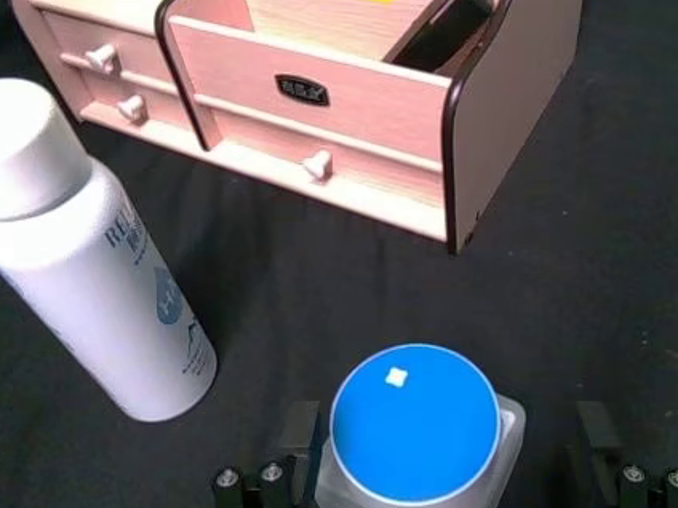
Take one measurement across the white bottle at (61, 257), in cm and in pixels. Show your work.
Real span ~ 4.2 cm
Opposite edges: (19, 291), (129, 203)
Apparent span = sqrt((129 - 19)**2 + (291 - 203)**2) = 141 px
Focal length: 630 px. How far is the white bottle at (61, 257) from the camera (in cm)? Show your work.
Distance = focal length * real span / apparent span = 630 * 4.2 / 141 = 18.8 cm
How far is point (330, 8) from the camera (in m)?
0.335
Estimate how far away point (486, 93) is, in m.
0.278
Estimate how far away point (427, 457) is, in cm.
18.4
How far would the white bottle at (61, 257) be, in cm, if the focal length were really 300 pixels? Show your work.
Distance = focal length * real span / apparent span = 300 * 4.2 / 141 = 8.9 cm
